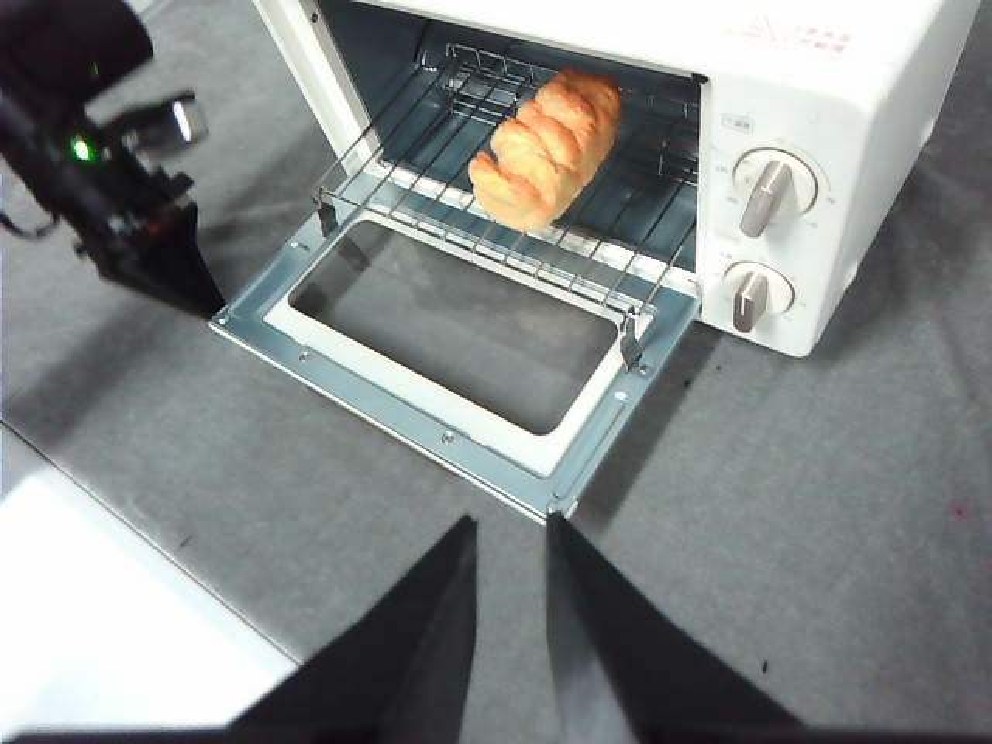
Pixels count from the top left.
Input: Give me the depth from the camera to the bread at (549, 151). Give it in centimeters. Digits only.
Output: 39.4
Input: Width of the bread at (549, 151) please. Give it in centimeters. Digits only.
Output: 5.7
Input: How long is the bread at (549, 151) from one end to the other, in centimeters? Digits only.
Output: 10.6
